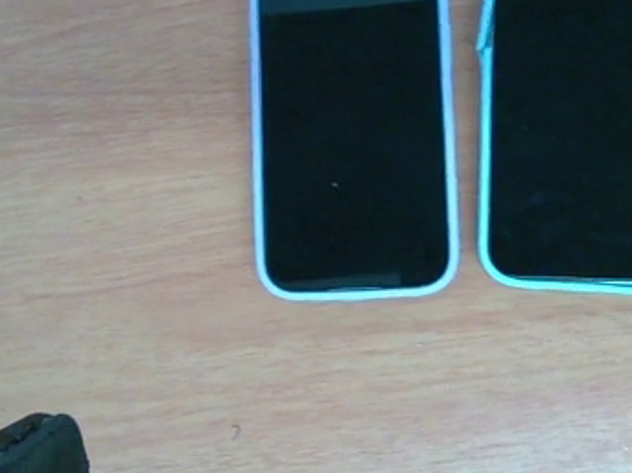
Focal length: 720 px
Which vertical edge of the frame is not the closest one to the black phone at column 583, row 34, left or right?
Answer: left
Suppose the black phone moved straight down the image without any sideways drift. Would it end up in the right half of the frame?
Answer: yes
